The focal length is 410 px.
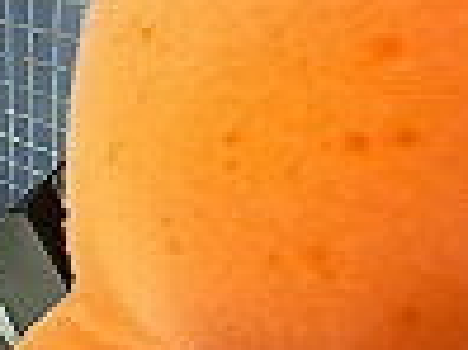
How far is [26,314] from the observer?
0.43 meters

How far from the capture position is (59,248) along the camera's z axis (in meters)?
0.40

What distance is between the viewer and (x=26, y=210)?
0.39 m

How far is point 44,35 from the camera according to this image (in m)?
0.63

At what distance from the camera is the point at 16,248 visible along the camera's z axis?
0.40m

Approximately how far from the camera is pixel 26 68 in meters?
0.67

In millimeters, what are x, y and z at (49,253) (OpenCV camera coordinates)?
(-185, 79, 391)

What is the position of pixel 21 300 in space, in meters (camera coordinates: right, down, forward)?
(-0.234, 0.139, 0.423)

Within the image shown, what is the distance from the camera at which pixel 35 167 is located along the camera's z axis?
73.0cm

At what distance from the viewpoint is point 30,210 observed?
39.5 cm

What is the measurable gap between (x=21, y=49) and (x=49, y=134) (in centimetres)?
15.2

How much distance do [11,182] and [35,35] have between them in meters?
0.30
